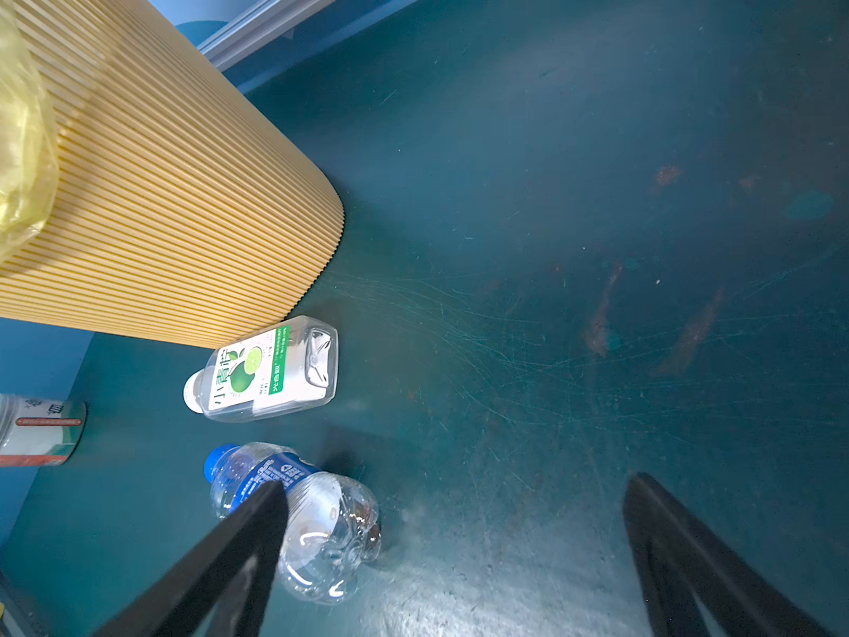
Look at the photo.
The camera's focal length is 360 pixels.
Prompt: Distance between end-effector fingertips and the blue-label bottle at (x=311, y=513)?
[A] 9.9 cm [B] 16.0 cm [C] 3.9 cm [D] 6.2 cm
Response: [B]

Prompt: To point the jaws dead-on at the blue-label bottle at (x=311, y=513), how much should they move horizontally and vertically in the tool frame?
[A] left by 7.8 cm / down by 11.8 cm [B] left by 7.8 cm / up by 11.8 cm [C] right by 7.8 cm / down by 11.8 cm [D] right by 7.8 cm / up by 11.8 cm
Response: [A]

